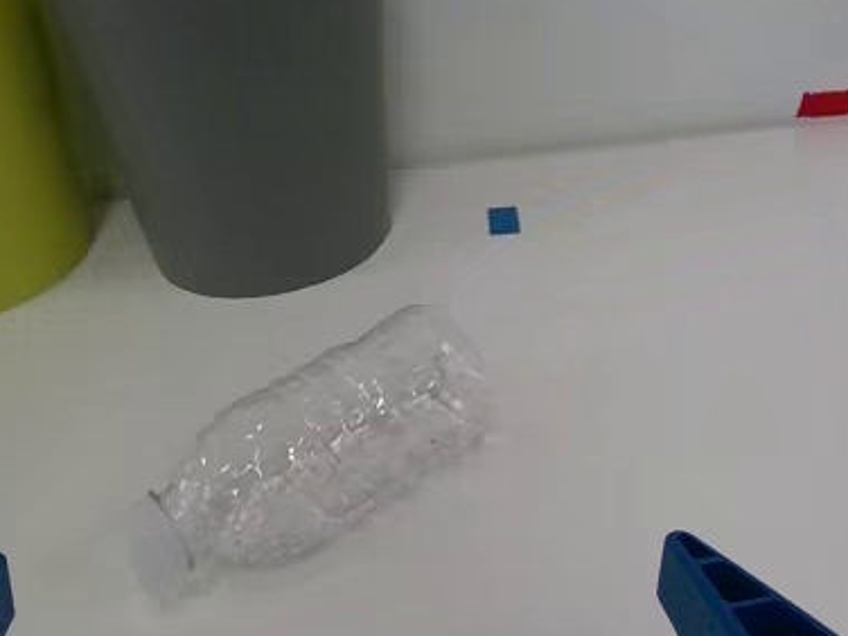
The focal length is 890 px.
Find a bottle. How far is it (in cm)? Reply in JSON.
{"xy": [289, 470], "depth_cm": 34.7}
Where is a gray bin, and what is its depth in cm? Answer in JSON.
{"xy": [233, 48], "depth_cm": 44.0}
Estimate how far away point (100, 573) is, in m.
0.358
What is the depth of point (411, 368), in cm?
37.2
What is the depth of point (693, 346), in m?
0.430
